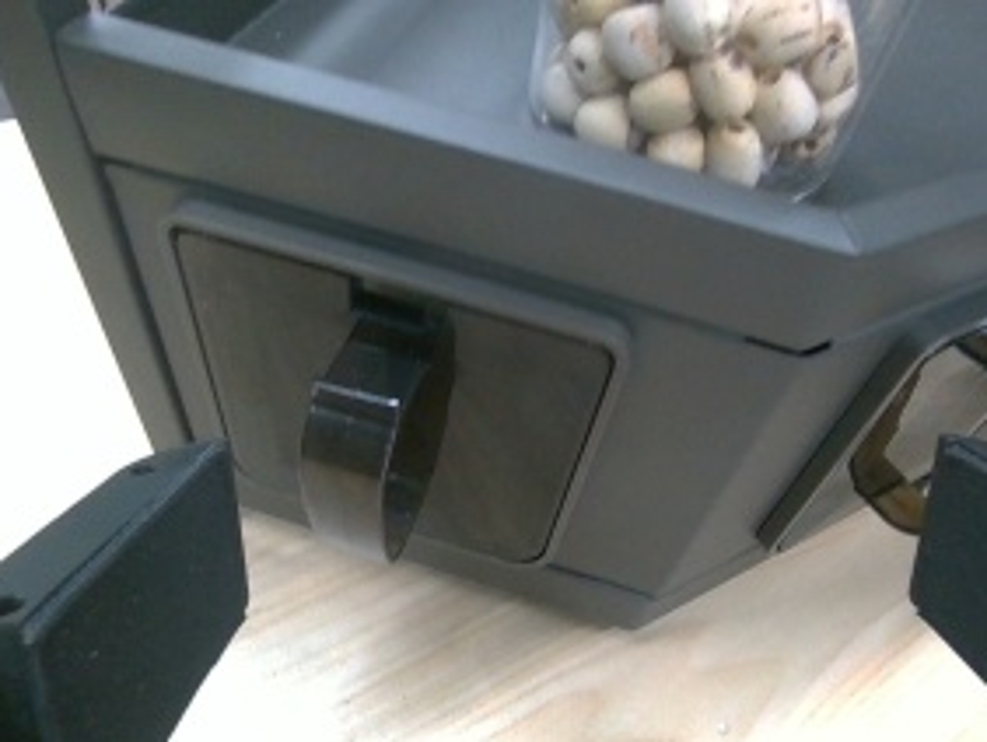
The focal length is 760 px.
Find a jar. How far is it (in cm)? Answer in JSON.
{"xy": [719, 85], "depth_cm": 12.2}
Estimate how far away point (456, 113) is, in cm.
11.2
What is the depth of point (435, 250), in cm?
12.3
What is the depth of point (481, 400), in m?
0.142
